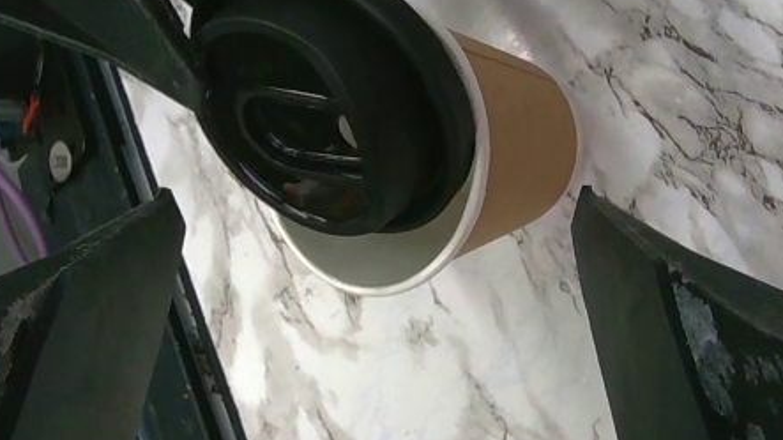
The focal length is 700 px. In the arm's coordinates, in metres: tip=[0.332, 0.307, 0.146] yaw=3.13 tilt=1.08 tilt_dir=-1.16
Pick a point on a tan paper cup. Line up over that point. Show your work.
Tan paper cup: pixel (527, 135)
Going straight down, the gripper lands at: (470, 205)
Gap right in the image ≈ -0.001 m
Gap up in the image ≈ 0.020 m
Image right, in the arm's axes = (cos(yaw), sin(yaw)) = (cos(3.13), sin(3.13)) = (-1.000, 0.012)
Image up, in the arm's axes = (-sin(yaw), cos(yaw)) = (-0.012, -1.000)
Move = gap right · image right + gap up · image up = -0.001 · (-1.000, 0.012) + 0.020 · (-0.012, -1.000) = (0.001, -0.020) m
Goal = tip + move = (0.332, 0.307) + (0.001, -0.020) = (0.333, 0.287) m
Distance to move = √(0.001² + (-0.020)²) = 0.02002 m
Lined up before the move (within 0.02 m)? 0.02002 ≥ 0.02, so no
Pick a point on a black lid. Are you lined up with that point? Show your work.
Black lid: pixel (338, 113)
Going straight down, the gripper lands at: (470, 205)
Gap right in the image ≈ -0.018 m
Gap up in the image ≈ 0.023 m
Image right, in the arm's axes = (cos(yaw), sin(yaw)) = (cos(3.13), sin(3.13)) = (-1.000, 0.012)
Image up, in the arm's axes = (-sin(yaw), cos(yaw)) = (-0.012, -1.000)
Move = gap right · image right + gap up · image up = -0.018 · (-1.000, 0.012) + 0.023 · (-0.012, -1.000) = (0.018, -0.023) m
Goal = tip + move = (0.332, 0.307) + (0.018, -0.023) = (0.350, 0.284) m
Distance to move = √(0.018² + (-0.023)²) = 0.029 m
Lined up (within 0.02 m)? 0.029 ≥ 0.02, so no
